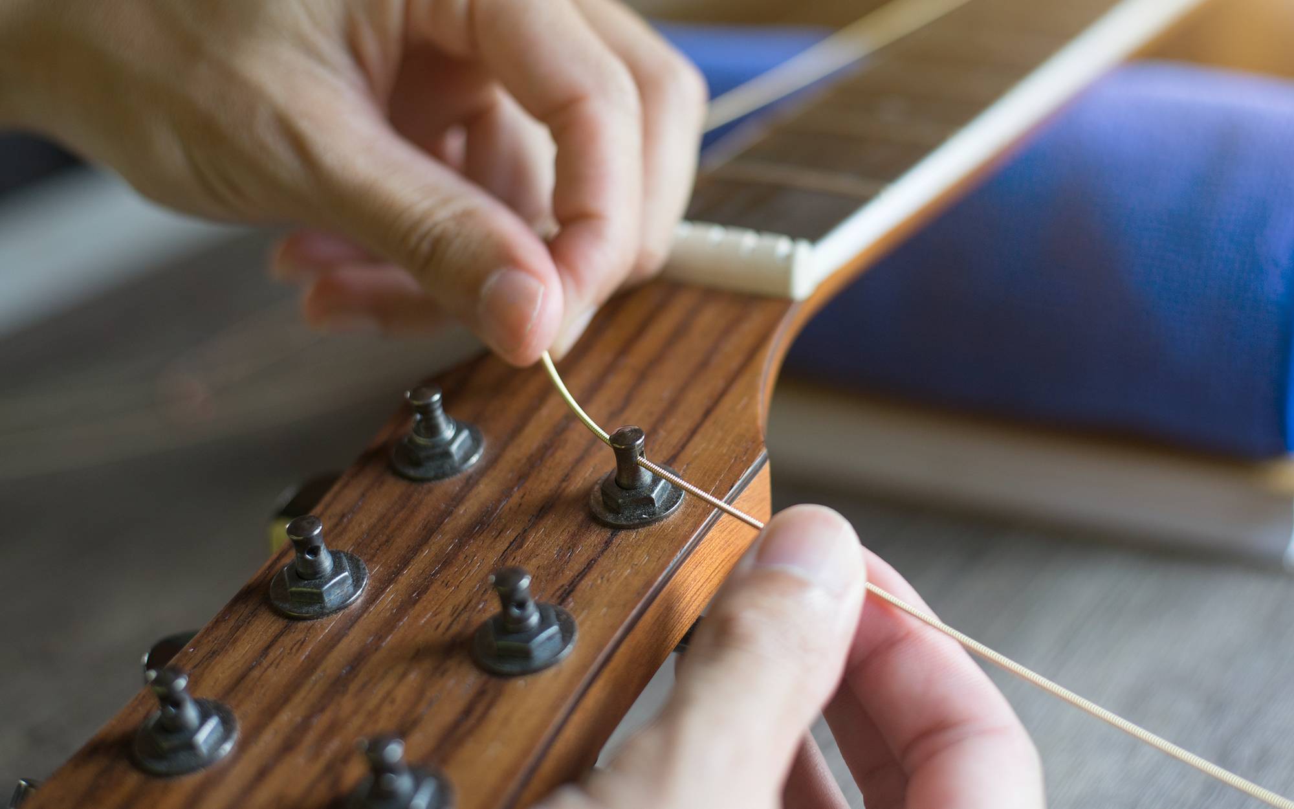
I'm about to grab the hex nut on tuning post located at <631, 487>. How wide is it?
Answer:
Approx. 1.4 cm
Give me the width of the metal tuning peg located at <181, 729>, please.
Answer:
Approx. 1.2 cm
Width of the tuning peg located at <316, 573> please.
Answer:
Approx. 1.4 cm
